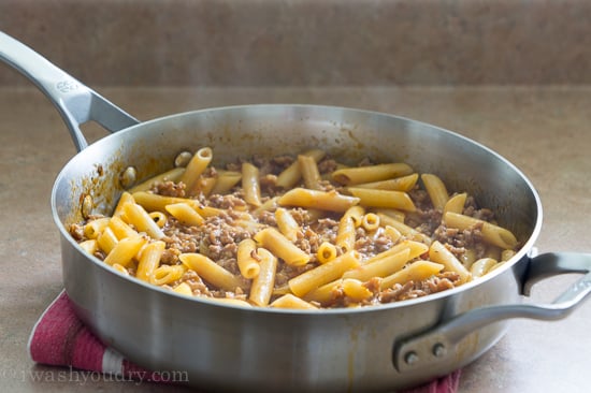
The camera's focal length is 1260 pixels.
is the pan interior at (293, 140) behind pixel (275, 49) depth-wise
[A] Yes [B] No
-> B
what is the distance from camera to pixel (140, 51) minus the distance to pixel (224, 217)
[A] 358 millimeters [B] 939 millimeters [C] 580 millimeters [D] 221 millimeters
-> D
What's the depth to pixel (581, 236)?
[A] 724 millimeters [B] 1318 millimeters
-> A
